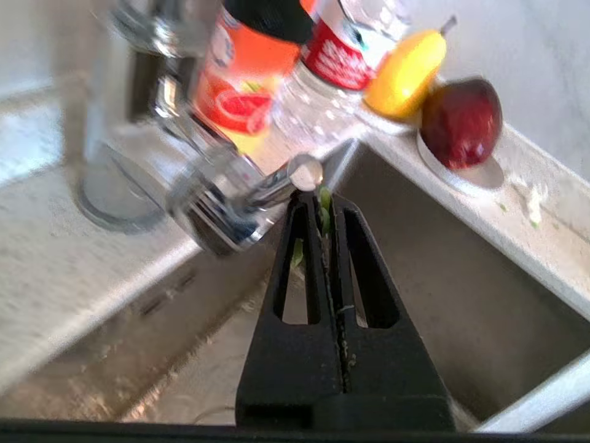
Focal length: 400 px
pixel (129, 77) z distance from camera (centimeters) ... 17
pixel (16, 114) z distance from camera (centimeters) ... 20
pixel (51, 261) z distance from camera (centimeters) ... 20
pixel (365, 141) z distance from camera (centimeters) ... 44
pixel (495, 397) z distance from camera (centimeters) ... 51
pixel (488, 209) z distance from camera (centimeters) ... 42
